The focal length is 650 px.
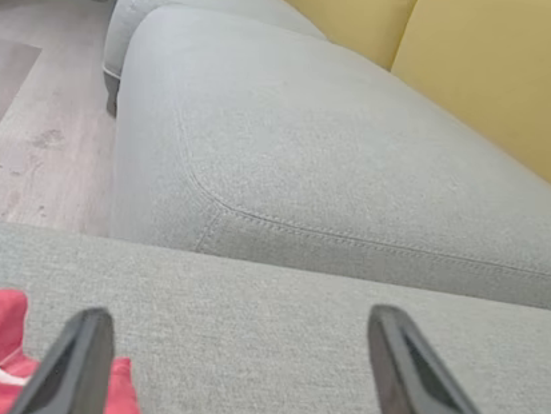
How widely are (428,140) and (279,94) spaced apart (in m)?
0.195

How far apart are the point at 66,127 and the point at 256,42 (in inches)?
24.10

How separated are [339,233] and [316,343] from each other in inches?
10.90

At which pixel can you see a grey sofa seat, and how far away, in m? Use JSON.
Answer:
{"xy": [316, 155], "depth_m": 0.661}

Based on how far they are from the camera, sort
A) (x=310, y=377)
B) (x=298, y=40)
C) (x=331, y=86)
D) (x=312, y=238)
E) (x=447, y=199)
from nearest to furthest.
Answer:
(x=310, y=377), (x=312, y=238), (x=447, y=199), (x=331, y=86), (x=298, y=40)

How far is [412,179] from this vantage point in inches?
26.90

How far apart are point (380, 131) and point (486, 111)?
0.500m

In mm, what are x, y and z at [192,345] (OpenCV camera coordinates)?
(-35, 59, 273)

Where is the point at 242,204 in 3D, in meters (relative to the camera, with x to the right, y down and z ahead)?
(-0.029, -0.001, 0.569)

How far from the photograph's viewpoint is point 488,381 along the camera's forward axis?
321 millimetres

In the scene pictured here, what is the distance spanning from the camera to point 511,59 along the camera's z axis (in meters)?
1.191

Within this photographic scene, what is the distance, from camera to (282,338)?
302mm

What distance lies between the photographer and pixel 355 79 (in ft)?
3.614

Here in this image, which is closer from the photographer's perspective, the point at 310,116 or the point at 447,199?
the point at 447,199

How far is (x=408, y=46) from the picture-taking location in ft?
5.193

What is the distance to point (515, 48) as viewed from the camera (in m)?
1.185

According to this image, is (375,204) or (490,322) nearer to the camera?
(490,322)

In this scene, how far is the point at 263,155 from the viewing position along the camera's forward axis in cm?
63.5
